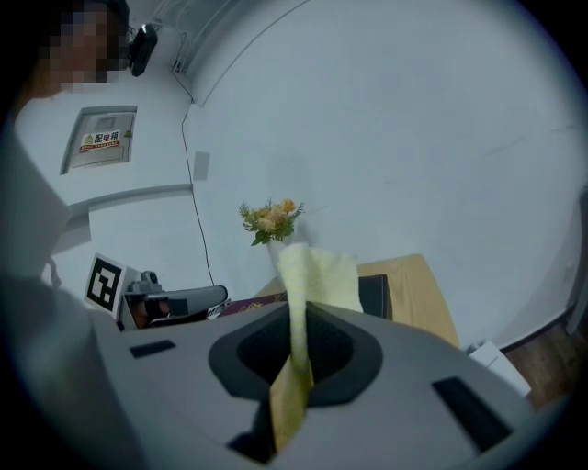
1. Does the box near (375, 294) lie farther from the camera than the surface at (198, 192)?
No.
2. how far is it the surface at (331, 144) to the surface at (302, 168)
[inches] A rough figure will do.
5 in.
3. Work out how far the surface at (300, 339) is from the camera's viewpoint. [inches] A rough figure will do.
4 in.
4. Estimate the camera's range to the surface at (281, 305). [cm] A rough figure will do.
10 cm.
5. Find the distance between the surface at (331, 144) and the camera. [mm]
412 mm.
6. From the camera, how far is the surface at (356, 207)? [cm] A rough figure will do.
43 cm.
